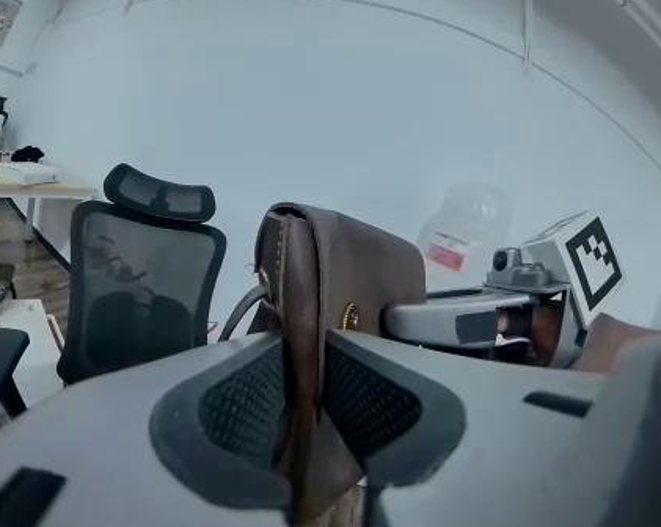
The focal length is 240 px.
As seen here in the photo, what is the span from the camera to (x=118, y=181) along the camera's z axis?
49.4 cm

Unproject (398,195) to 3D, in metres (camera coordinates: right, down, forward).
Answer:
(0.284, -0.274, 0.943)

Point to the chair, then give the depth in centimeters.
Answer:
(137, 289), 58.8 centimeters

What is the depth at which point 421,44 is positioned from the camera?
2.524ft

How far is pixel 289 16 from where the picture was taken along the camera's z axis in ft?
2.49

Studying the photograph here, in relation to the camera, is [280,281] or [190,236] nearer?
[280,281]

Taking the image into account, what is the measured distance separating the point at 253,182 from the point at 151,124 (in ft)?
2.44

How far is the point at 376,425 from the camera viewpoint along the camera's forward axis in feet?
0.26

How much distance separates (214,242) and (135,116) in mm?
1025

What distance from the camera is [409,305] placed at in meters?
0.16

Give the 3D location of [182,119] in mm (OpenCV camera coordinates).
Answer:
(-746, -715, 914)

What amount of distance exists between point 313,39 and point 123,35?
1.45 meters

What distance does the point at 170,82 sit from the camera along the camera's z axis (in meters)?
0.86

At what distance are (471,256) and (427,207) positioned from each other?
1.010 ft

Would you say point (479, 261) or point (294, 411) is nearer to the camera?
point (294, 411)

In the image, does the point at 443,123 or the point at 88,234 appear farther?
the point at 443,123

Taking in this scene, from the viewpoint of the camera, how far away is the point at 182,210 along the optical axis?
0.66 meters

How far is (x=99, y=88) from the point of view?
868 mm
